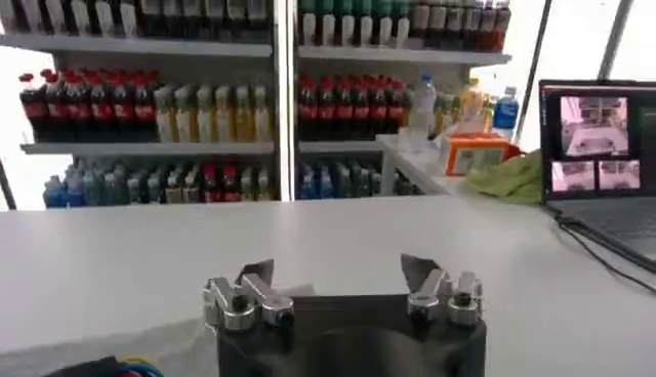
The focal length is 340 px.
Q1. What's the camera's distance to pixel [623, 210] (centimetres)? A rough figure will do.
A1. Pixel [623, 210] sits about 63 cm away.

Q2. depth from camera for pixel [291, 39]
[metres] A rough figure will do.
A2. Estimated at 1.13 m.

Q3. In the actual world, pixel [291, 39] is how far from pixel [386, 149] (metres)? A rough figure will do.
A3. Straight line: 0.48 m.

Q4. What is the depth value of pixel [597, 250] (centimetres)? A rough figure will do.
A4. About 51 cm from the camera.

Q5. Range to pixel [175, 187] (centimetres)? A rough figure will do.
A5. 133 cm or so.

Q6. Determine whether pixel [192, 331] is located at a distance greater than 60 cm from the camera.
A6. no

